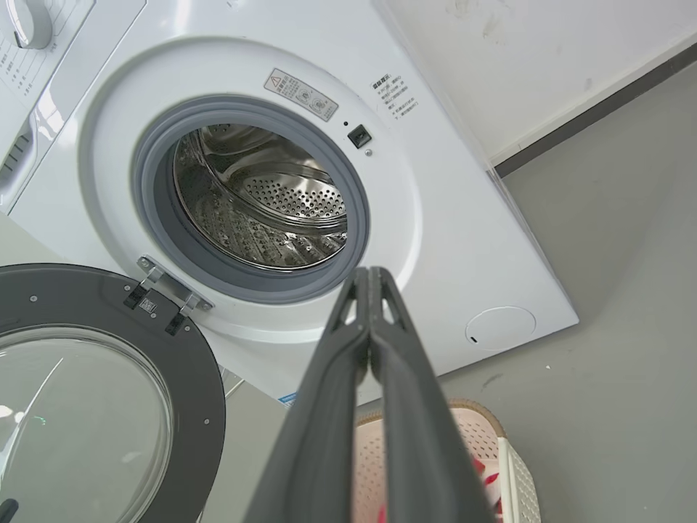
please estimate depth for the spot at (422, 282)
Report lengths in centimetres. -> It's 54.7 centimetres away.
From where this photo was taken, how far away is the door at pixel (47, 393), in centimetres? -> Estimated at 46.7 centimetres.
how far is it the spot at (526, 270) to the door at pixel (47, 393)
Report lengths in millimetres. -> Roughly 672 millimetres.
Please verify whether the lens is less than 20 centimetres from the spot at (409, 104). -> no
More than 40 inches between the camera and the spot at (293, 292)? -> no
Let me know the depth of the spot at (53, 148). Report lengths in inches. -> Looks like 18.7 inches.
